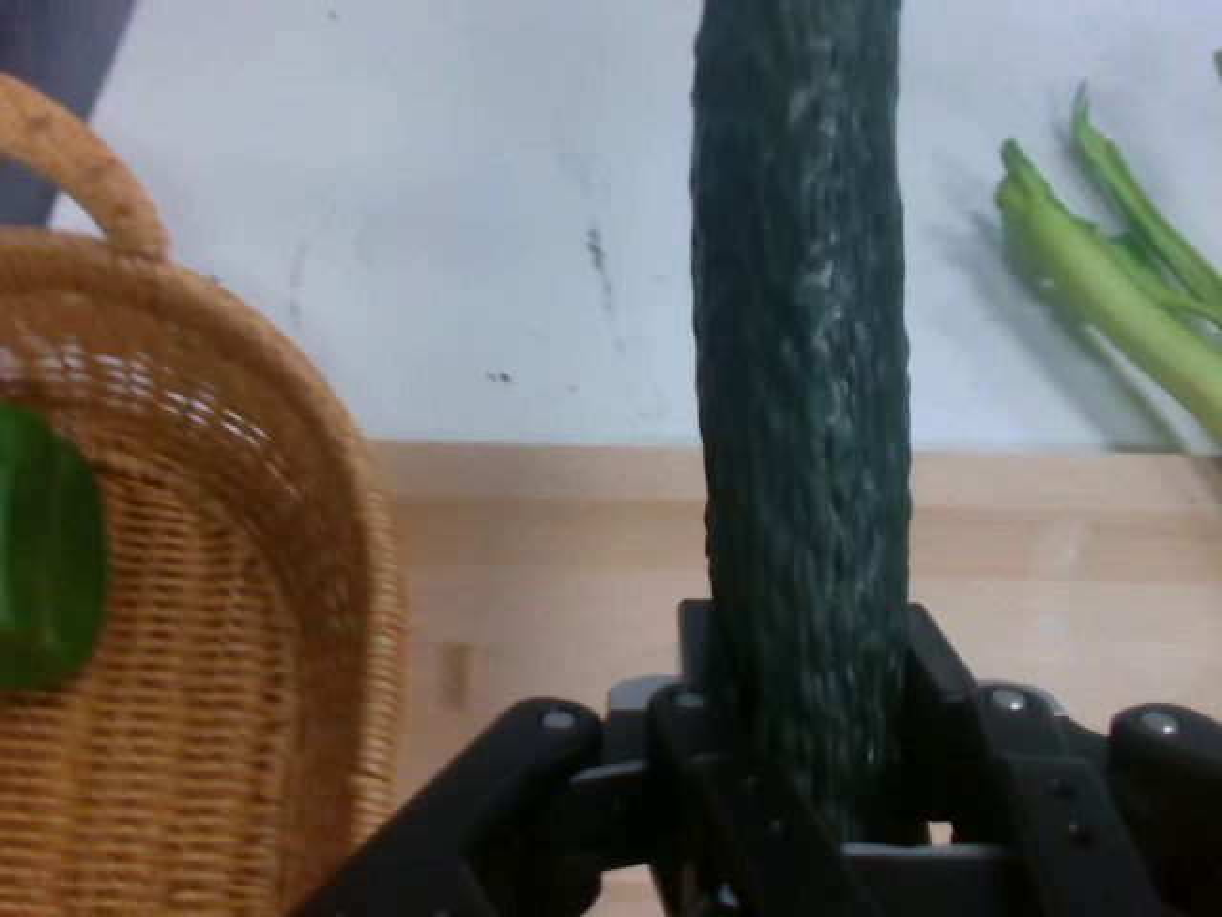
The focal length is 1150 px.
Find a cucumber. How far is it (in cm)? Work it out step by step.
Position in the image: (802, 438)
Endpoints: (698, 409), (908, 404)
Size in pixels = √((908 − 698)² + (409 − 404)²) = 210 px
Actual size ≈ 2.8 cm
Distance = focal length × actual size / size in pixels = 1150 × 2.8 / 210 = 15.3 cm
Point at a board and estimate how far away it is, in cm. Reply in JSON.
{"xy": [533, 593], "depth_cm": 38.1}
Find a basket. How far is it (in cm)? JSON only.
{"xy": [212, 633], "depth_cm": 35.9}
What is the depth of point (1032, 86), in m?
0.459
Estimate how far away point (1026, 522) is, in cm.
38.5
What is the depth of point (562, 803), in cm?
12.7
